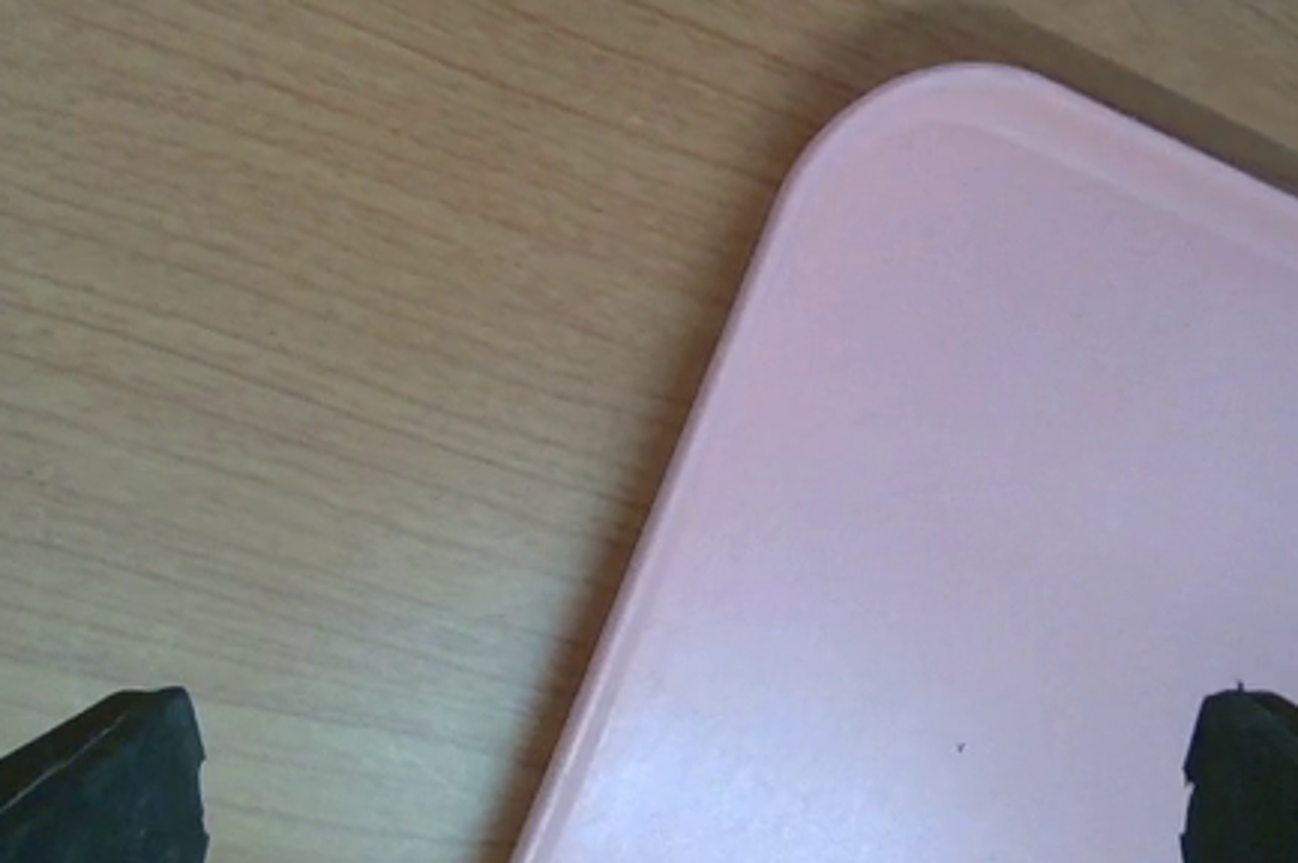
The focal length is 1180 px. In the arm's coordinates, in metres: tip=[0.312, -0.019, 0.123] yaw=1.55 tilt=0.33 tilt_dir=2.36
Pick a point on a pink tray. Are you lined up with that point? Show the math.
Pink tray: at (1080, 438)
Spot straight below the gripper: (549, 420)
Offset right in the image ~ 0.099 m
Offset up in the image ~ -0.008 m
Image right, in the arm's axes = (cos(yaw), sin(yaw)) = (cos(1.55), sin(1.55)) = (0.021, 1.000)
Image up, in the arm's axes = (-sin(yaw), cos(yaw)) = (-1.000, 0.021)
Move = offset right * image right + offset up * image up = 0.099 * (0.021, 1.000) + (-0.008) * (-1.000, 0.021) = (0.010, 0.099) m
Goal = tip + move = (0.312, -0.019) + (0.010, 0.099) = (0.322, 0.080) m
Length of the move = sqrt(0.010**2 + 0.099**2) = 0.100 m
Lined up (within 0.02 m)? 0.100 >= 0.02, so no
